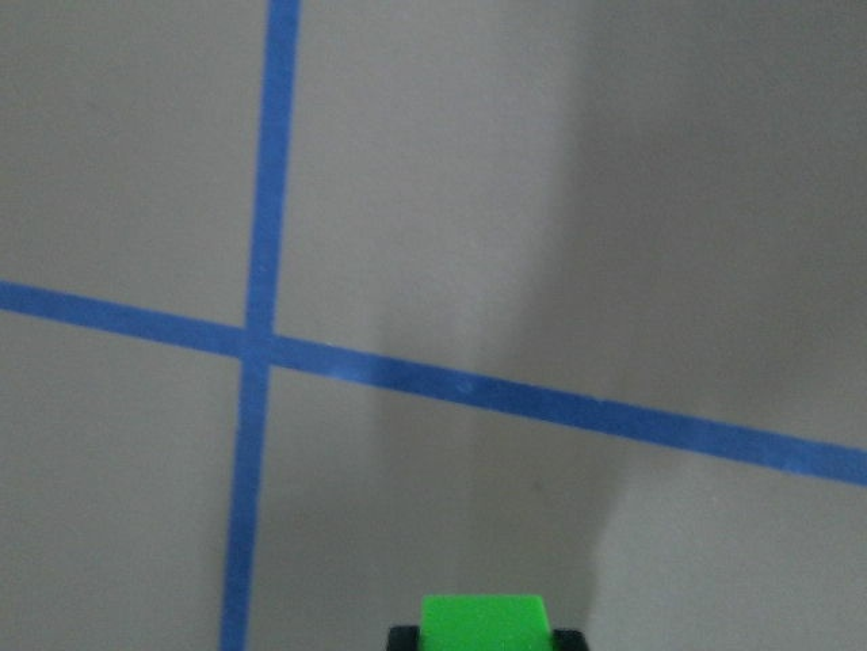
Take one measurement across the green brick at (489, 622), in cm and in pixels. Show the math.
True size: about 3.0 cm
Opposite edges: (420, 622), (547, 622)
Size in pixels = 547 - 420 = 127 px
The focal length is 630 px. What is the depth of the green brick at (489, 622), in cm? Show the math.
Distance from the camera = focal length * true size / size in pixels = 630 * 3.0 / 127 = 14.9 cm
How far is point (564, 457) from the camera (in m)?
0.187
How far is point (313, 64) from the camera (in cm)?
18.3
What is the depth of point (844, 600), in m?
0.178
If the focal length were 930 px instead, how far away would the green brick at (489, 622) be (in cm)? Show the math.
Distance from the camera = focal length * true size / size in pixels = 930 * 3.0 / 127 = 22.0 cm
